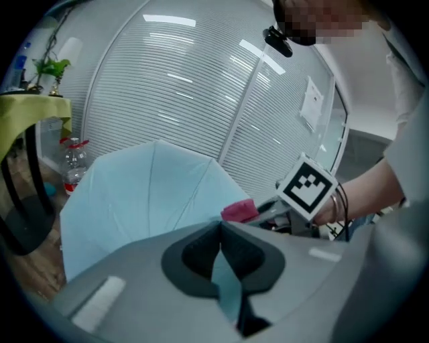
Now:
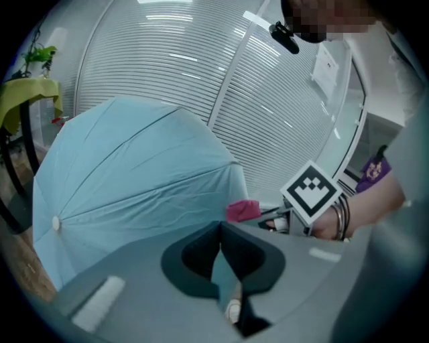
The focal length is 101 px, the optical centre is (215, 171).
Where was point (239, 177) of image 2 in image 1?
hidden
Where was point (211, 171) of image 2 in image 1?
hidden
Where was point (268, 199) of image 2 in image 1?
hidden
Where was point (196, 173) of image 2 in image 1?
hidden
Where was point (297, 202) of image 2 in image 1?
on the gripper
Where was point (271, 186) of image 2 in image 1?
hidden
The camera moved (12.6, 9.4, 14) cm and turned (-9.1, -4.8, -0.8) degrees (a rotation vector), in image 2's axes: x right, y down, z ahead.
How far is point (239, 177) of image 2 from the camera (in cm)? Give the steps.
In image 1: hidden, so can't triangulate
Depth by eye ≈ 29.2 cm
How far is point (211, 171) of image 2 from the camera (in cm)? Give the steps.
In image 1: hidden, so can't triangulate
Depth by eye ≈ 22.3 cm
